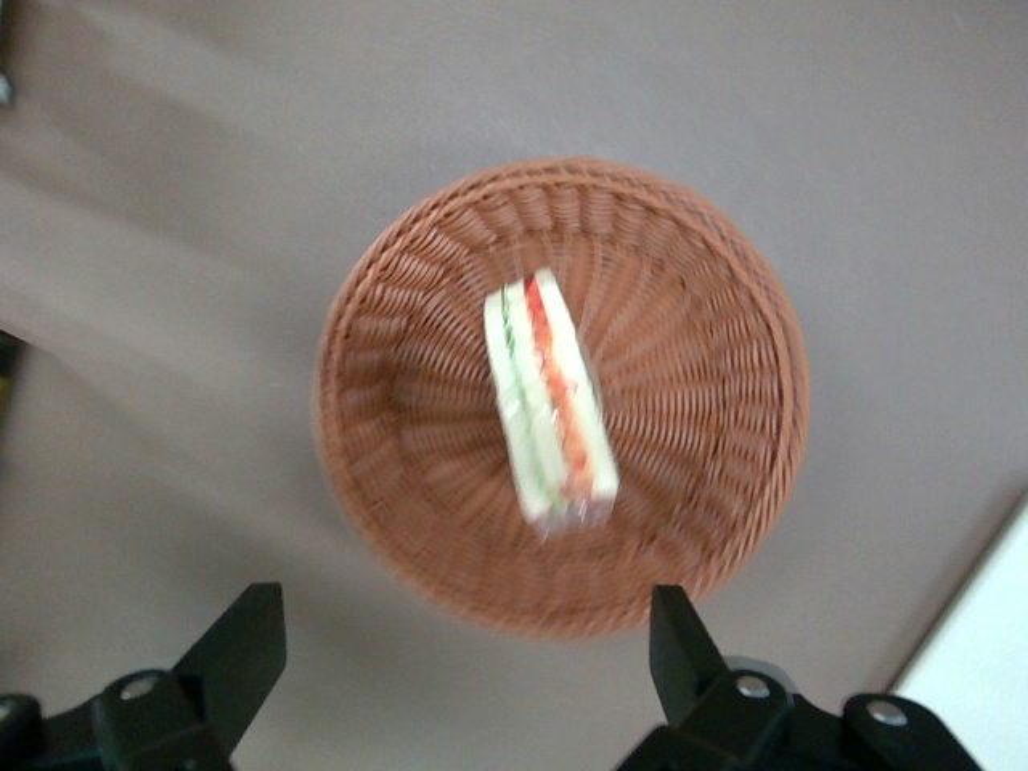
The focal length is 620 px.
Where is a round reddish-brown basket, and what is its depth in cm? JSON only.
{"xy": [680, 309], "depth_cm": 39.6}
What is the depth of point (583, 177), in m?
0.347
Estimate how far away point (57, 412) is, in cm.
44.3
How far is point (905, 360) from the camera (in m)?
0.410
